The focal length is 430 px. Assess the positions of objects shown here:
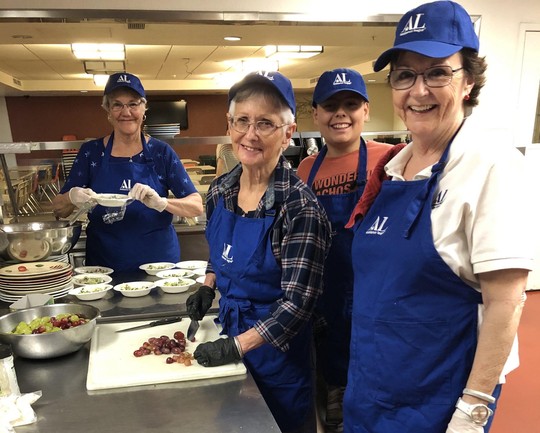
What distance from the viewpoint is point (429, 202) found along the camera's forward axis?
108 cm

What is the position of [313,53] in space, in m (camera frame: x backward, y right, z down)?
(-7.16, 0.71, -2.70)

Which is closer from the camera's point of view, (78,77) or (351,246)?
(351,246)

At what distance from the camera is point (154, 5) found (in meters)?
2.73

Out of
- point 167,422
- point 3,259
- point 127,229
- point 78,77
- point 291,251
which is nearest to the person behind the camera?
point 167,422

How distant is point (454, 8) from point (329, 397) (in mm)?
1722

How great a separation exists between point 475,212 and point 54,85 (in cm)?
1354

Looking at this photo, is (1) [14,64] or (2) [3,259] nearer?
(2) [3,259]

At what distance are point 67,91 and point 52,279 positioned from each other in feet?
39.8

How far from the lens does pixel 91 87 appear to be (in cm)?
1244

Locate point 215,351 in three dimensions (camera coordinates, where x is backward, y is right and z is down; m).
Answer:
(-1.28, -0.16, 0.40)

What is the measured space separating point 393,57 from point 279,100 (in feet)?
1.29

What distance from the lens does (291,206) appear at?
140 centimetres

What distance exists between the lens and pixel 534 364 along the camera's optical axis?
3.21 m

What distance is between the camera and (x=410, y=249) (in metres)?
1.09

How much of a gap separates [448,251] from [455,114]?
37 cm

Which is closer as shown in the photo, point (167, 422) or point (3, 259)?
point (167, 422)

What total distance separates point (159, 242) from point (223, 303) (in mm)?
1151

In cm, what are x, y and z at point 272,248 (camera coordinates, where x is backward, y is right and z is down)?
(-141, 1, 10)

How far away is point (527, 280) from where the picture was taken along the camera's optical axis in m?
0.93

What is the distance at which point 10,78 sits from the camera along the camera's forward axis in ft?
35.3

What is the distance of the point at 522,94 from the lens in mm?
3680

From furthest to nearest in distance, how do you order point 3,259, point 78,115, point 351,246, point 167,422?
point 78,115 → point 3,259 → point 351,246 → point 167,422
